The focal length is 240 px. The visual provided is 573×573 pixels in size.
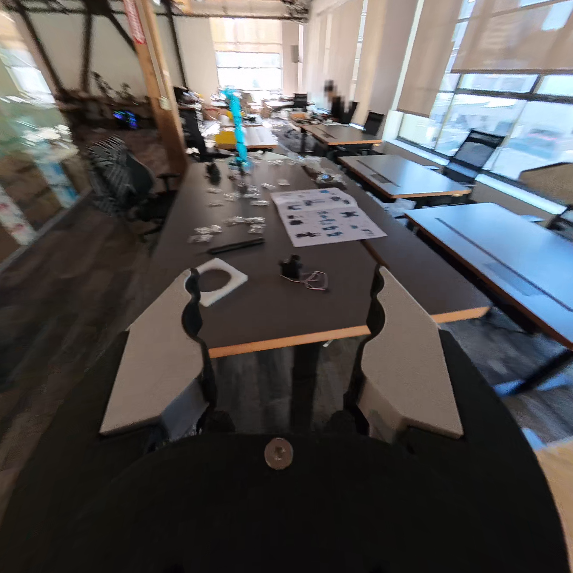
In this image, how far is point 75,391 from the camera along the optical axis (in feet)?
0.22

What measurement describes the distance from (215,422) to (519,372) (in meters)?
2.17

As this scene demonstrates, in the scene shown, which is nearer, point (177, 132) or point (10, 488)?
point (10, 488)

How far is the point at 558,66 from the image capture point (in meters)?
2.54

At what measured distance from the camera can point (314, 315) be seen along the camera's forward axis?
0.48 m

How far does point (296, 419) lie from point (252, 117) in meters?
5.13

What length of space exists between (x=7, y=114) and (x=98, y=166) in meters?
1.84

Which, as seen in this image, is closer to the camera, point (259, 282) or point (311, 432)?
point (259, 282)

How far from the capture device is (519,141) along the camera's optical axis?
3.01 meters

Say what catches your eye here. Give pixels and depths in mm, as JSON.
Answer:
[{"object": "white foam square", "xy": [218, 280], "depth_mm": 562}, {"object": "open printed sheet", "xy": [325, 216], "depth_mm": 815}, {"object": "long table", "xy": [279, 313], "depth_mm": 487}, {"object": "black rod", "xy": [237, 244], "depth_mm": 658}]

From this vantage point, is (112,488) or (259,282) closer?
(112,488)

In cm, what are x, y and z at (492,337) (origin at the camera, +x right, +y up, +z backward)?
(148.5, -36.9, -173.3)

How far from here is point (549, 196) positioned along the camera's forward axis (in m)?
2.84

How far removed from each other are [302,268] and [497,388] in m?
1.65

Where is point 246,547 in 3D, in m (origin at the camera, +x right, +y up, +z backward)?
(-0.007, -0.042, -0.039)

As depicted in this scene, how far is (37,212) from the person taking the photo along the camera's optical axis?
2806 mm

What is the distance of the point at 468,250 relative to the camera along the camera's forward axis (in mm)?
1385

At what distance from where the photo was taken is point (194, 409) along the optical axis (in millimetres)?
70
